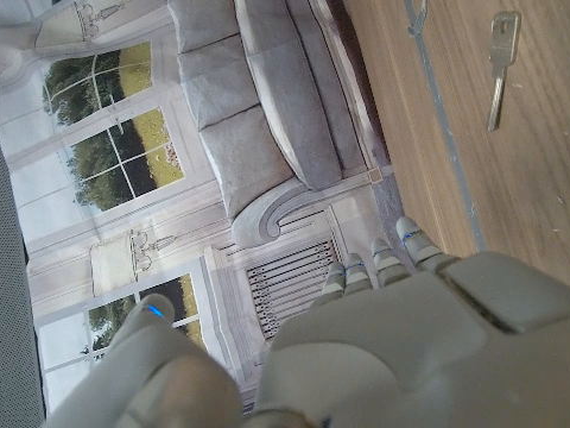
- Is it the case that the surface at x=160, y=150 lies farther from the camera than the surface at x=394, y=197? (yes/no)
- Yes.
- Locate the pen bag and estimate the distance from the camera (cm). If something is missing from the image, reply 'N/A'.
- N/A
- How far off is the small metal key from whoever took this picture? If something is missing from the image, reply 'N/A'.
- 16.4 cm.
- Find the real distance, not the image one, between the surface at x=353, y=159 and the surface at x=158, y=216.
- 44.2 cm.
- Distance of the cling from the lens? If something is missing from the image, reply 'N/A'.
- N/A
